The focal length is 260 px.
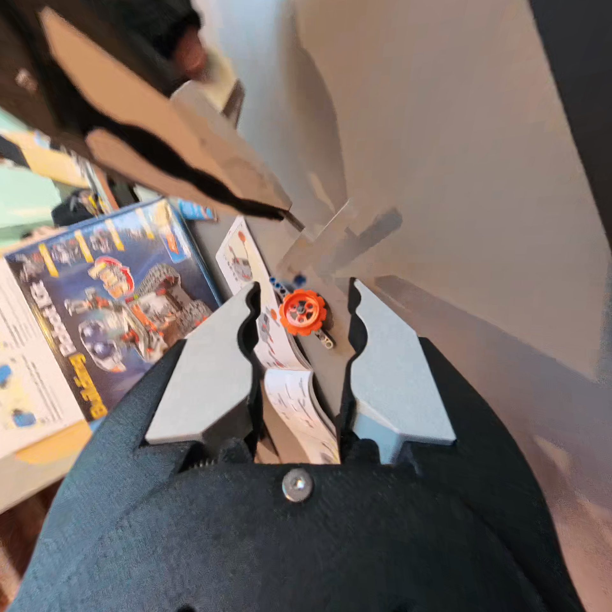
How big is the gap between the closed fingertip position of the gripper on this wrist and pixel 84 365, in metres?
0.369

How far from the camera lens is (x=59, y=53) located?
0.302 ft

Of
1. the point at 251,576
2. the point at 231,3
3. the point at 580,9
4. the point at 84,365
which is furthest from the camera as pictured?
the point at 84,365

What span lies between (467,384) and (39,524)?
23.318 feet

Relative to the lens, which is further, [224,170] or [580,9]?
[224,170]

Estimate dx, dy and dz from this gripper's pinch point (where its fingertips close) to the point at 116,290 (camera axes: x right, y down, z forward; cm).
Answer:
(-26.2, -0.7, 20.4)

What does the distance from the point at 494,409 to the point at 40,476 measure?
199.65 inches

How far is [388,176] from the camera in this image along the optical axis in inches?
5.30

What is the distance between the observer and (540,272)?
102mm

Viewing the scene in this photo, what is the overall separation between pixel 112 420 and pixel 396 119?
0.523 ft

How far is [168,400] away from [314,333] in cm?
18.4

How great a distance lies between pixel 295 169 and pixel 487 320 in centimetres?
15.4

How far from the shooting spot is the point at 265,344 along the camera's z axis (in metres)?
0.327

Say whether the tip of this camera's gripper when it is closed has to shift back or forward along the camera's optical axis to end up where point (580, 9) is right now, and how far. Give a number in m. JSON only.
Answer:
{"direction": "back", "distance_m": 0.090}

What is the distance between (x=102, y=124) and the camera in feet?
0.390

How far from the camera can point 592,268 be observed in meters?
0.091

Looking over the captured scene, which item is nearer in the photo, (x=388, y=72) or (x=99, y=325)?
(x=388, y=72)

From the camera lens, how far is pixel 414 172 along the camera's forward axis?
124 mm

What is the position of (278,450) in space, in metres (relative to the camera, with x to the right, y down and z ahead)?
(-0.054, 0.288, 0.511)

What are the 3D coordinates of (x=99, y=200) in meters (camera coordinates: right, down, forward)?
(-1.401, -0.715, 1.743)

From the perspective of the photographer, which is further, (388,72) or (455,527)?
(388,72)

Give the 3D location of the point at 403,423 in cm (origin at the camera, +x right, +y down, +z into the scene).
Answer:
(2.5, 3.0, 6.5)

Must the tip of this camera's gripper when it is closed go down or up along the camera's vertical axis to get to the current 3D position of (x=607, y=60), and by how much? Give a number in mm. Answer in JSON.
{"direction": "up", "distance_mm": 45}

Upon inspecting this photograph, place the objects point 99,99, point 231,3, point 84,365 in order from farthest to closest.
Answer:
1. point 84,365
2. point 231,3
3. point 99,99

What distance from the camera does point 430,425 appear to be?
64 millimetres

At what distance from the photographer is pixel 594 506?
0.118 meters

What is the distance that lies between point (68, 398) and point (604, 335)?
596mm
